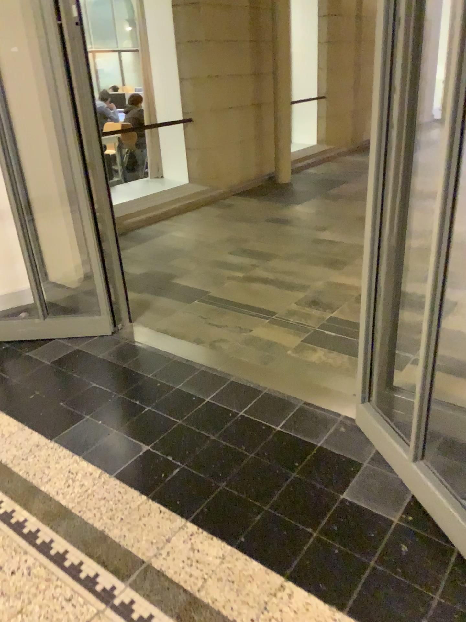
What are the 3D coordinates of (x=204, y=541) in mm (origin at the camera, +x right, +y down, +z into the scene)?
(-95, 803, 1733)

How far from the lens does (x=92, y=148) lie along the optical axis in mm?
2828

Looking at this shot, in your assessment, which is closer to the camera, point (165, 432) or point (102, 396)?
point (165, 432)

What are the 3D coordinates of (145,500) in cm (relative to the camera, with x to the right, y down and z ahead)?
(-32, 73, 192)

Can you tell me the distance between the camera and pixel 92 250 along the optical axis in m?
3.02

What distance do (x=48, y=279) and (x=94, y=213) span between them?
1082mm

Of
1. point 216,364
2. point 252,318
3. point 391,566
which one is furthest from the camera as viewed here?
point 252,318

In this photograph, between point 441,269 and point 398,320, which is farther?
point 398,320

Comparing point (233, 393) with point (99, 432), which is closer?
point (99, 432)

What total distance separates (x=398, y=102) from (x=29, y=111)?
2659 millimetres

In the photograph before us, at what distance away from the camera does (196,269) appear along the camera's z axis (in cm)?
413

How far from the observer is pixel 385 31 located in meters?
1.72

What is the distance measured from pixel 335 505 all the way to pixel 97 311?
6.19ft

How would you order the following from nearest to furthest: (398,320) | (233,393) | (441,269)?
(441,269) < (398,320) < (233,393)

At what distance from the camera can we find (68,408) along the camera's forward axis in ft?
8.19

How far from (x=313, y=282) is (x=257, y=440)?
1768 mm

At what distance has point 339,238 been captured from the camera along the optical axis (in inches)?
180

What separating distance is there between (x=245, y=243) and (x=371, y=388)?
260cm

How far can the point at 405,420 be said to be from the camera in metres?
1.87

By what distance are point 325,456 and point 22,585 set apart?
116 centimetres

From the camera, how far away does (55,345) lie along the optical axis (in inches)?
121

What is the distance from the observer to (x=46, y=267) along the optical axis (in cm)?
379

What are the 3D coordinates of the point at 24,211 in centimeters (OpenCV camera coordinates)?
(-121, -54, 298)
